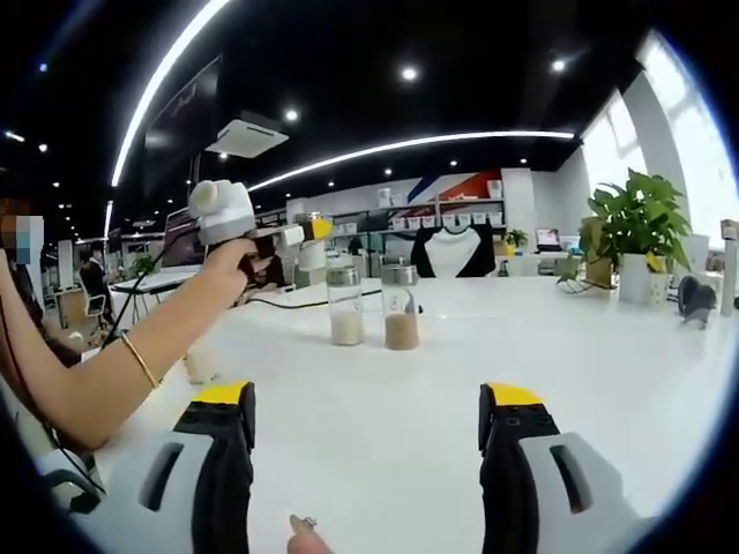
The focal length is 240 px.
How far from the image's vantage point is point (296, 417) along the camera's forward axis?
20.2cm

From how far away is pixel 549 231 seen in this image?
246.4 cm

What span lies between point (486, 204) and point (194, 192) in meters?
5.172

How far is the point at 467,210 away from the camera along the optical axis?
15.247 ft

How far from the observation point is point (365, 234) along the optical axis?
4.070 m

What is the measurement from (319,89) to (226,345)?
3.155m

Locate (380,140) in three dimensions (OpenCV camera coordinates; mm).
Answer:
(253, -2469, 3907)

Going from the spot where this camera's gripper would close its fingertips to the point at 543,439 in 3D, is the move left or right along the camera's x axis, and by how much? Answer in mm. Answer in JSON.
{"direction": "right", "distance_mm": 48}

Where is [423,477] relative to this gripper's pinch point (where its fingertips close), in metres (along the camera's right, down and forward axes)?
(0.028, 0.084, -0.005)

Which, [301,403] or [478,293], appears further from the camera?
[478,293]

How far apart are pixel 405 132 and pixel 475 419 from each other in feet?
14.309

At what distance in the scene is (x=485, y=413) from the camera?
0.271 feet

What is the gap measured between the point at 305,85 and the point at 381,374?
3.202m

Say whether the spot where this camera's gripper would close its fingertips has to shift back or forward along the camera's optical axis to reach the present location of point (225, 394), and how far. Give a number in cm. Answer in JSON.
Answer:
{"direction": "back", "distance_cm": 3.8}

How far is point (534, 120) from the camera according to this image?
102.57 inches

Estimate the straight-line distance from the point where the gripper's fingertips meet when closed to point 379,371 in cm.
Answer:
17.8

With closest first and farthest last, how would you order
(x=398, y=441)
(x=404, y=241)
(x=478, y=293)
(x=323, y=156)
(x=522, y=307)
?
1. (x=398, y=441)
2. (x=522, y=307)
3. (x=478, y=293)
4. (x=323, y=156)
5. (x=404, y=241)

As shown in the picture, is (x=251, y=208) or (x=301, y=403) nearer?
(x=301, y=403)

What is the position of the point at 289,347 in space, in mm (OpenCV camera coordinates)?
(-129, 119, 381)

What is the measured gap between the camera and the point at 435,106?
280.3cm

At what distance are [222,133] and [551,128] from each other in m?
5.037

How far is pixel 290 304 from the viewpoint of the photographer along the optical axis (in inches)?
28.30

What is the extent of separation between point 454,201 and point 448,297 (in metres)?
4.639

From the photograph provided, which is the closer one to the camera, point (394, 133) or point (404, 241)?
point (394, 133)

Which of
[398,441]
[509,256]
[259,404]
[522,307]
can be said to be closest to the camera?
[398,441]

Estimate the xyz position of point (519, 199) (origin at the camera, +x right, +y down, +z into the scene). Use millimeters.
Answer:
(3134, -1597, 4111)

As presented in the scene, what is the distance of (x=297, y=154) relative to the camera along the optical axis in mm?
4095
